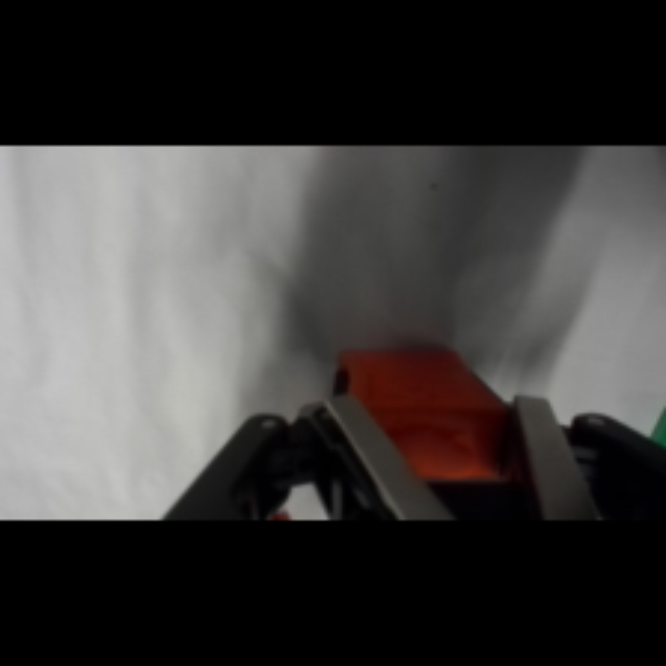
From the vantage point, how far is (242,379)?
17.0 cm

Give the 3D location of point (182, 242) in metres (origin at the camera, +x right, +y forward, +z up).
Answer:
(-0.063, 0.150, 0.040)

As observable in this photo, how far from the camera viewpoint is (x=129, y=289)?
0.515 ft

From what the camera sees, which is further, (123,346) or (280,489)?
(123,346)

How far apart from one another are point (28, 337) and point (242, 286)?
103 mm

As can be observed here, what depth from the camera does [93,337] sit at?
164mm

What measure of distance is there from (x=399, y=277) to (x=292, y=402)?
7.7 centimetres

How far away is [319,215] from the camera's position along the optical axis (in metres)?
0.15

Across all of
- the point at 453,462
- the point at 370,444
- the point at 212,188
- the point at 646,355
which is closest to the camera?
the point at 370,444

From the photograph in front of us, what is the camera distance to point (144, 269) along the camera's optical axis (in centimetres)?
15.4

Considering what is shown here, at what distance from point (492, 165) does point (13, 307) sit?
0.21 meters

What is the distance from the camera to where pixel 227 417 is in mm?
177

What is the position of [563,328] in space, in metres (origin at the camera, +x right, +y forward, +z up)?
(0.102, 0.160, 0.004)

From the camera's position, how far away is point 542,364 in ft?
0.54

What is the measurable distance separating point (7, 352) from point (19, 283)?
3.6 centimetres

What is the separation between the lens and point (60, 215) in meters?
0.15

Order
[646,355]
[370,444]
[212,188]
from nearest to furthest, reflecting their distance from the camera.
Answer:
[370,444], [212,188], [646,355]

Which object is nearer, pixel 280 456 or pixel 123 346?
pixel 280 456

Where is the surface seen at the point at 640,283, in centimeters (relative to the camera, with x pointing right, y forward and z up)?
(13.0, 15.3, 2.3)

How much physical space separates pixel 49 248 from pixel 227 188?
8.1 cm

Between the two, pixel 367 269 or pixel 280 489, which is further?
pixel 367 269

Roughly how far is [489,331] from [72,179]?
0.604 ft

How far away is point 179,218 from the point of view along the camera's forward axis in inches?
5.79
